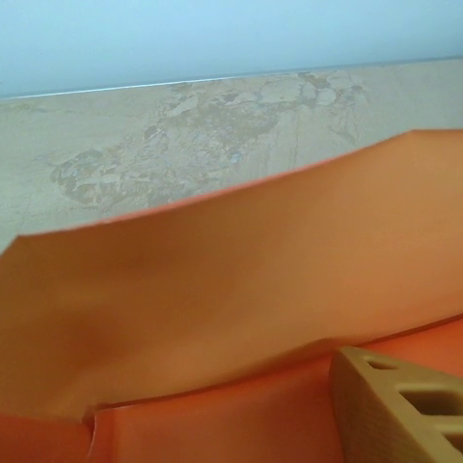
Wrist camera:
(1) In the wrist camera image, does the gripper need to move up or down to point straight at the thin bright orange paper sheet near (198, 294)?
Solution: up
(2) The thin bright orange paper sheet, left or right of the fingertips, and how much?
Solution: left: 4 millimetres
